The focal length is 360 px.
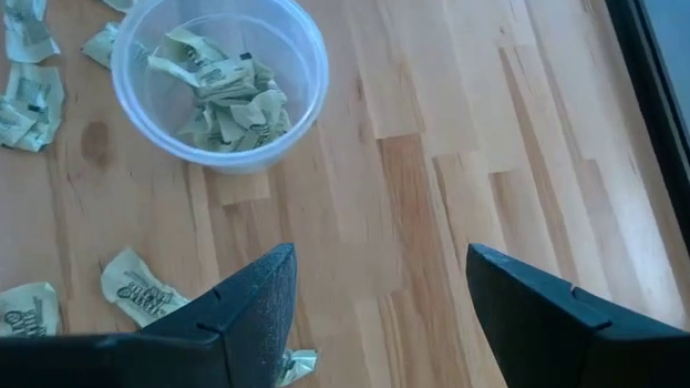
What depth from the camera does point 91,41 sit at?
0.255 meters

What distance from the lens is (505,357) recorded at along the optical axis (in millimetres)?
84

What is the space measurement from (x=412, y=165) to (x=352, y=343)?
14.2 centimetres

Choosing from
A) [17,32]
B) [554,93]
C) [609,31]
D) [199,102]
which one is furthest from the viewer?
[609,31]

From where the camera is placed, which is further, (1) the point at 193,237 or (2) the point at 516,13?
(2) the point at 516,13

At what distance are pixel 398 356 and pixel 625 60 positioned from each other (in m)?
0.361

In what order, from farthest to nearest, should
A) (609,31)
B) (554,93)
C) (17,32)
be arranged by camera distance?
(609,31), (554,93), (17,32)

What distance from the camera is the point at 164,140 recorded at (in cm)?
17.6

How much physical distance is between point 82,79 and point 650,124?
19.28 inches

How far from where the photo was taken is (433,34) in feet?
1.031

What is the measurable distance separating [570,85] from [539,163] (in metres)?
0.089

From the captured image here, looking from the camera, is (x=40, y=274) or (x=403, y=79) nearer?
(x=40, y=274)

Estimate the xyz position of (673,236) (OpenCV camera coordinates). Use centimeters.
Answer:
(30.8, 4.0, 32.8)

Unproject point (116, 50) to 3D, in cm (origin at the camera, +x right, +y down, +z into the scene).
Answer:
(-11.1, -7.0, 17.6)

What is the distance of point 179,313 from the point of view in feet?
0.216

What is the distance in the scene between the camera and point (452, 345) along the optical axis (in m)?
0.270

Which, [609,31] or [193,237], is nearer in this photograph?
[193,237]

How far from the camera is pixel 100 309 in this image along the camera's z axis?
231 millimetres

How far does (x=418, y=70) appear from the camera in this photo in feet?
1.002

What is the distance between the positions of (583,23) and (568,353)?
39.9 centimetres

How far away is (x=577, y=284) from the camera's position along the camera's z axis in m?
0.300

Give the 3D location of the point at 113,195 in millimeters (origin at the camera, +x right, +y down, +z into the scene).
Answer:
(-156, 1, 244)
